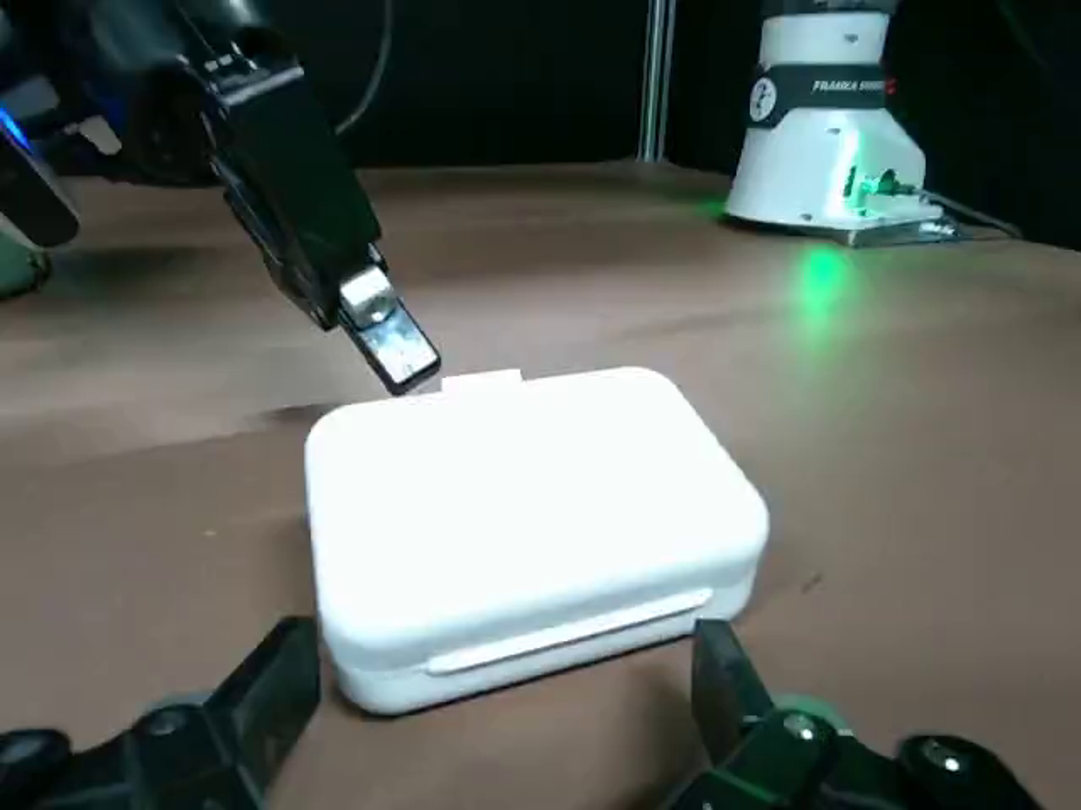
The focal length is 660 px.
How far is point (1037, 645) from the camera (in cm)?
16.8
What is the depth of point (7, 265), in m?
0.430
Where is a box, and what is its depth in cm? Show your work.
Position in the image: (532, 515)
Edges: (314, 576), (733, 462)
Size in pixels = √((733 - 314)² + (576 - 462)²) = 434 px
Physical size ≈ 10.4 cm
Depth = focal length · physical size / size in pixels = 660 · 10.4 / 434 = 15.8 cm
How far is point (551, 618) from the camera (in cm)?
14.5
